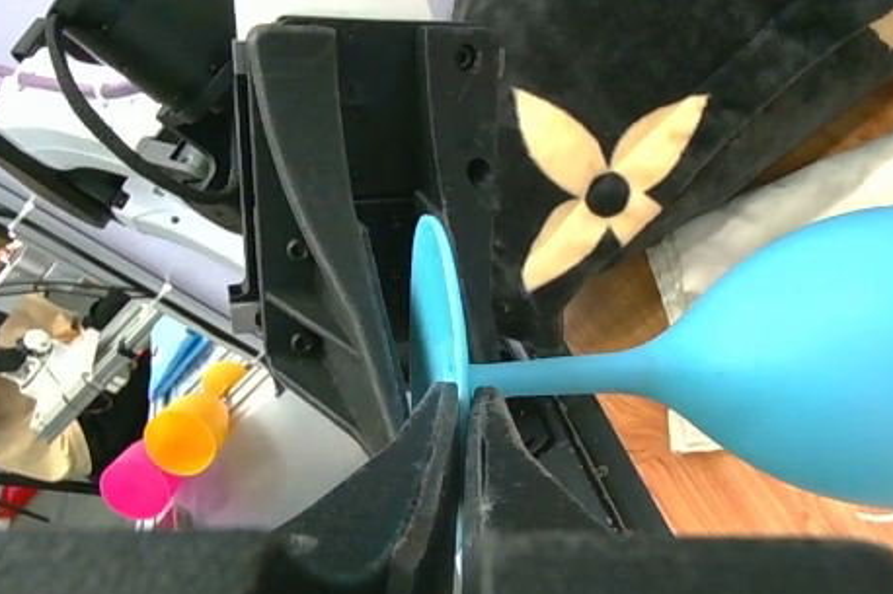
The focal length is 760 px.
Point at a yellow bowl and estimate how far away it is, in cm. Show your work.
Position in the image: (186, 435)
Edges: (157, 465), (221, 402)
Size in the image = √((221 - 157)² + (465 - 402)²) = 90 px
True size ≈ 10.3 cm
Depth = focal length · true size / size in the image = 760 · 10.3 / 90 = 87.0 cm
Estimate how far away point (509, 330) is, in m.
0.560
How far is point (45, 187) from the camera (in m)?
0.490
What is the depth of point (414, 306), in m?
0.193
